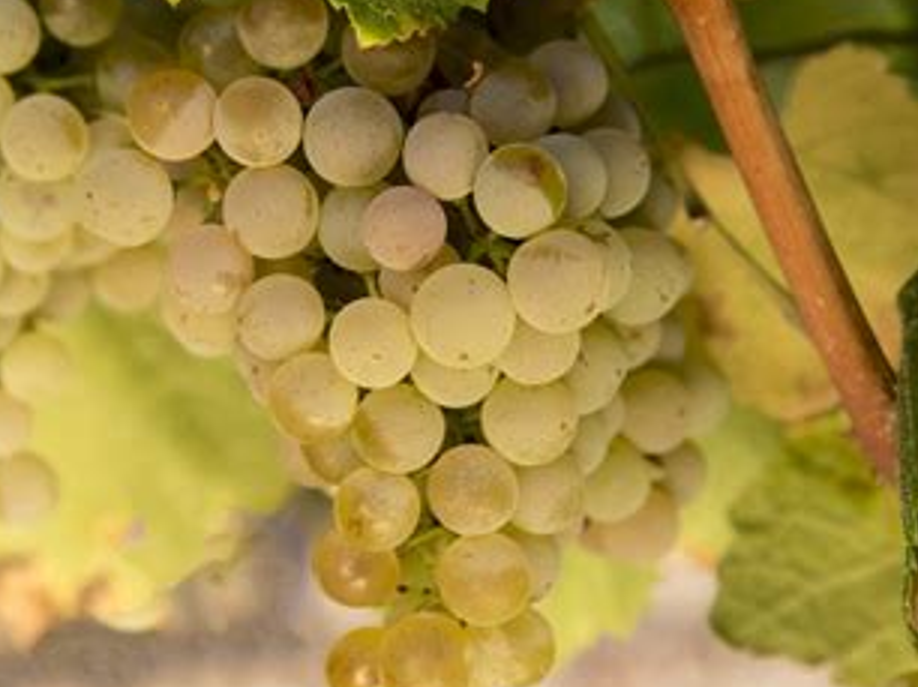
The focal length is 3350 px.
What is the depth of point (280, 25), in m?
0.490
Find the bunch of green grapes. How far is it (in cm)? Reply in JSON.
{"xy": [433, 322], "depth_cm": 47.2}
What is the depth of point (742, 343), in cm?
59.2
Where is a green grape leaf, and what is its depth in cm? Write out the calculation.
Position in the image: (856, 202)
Edges: (736, 394), (901, 76)
Size in pixels = √((901 − 736)² + (394 − 76)²) = 358 px
Physical size ≈ 6.3 cm
Distance from the camera = focal length × physical size / size in pixels = 3350 × 6.3 / 358 = 59.0 cm
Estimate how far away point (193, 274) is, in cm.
49.5
